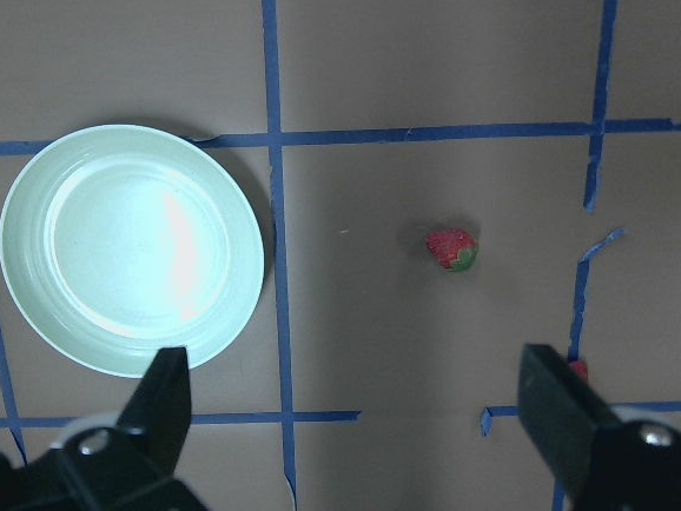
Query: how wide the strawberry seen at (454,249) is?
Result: 3.0 centimeters
